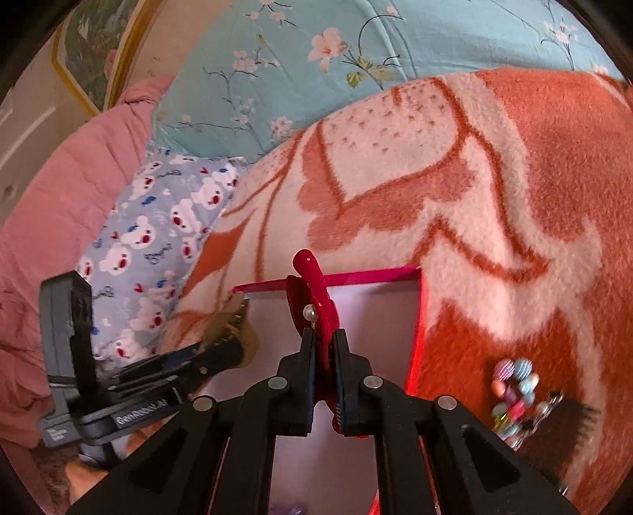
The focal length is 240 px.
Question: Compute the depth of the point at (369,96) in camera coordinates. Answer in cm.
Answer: Approximately 28.6 centimetres

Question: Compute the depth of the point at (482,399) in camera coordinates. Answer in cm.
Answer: Approximately 10.9 centimetres

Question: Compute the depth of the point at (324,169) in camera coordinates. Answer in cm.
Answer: Approximately 32.0 centimetres

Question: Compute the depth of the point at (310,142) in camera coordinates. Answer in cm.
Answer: Approximately 34.3 centimetres

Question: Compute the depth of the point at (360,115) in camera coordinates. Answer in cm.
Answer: Approximately 27.9 centimetres

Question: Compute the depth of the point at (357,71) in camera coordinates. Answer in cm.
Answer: Approximately 26.1 centimetres

